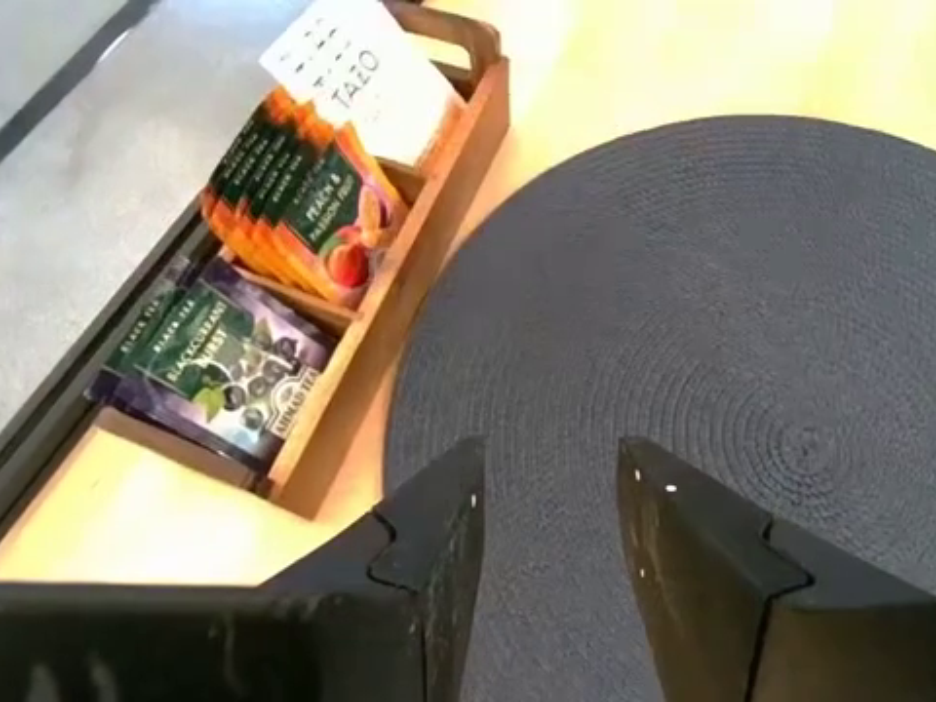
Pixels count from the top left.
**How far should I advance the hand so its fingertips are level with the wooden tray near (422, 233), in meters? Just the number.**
0.202

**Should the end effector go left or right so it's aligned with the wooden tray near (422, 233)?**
left

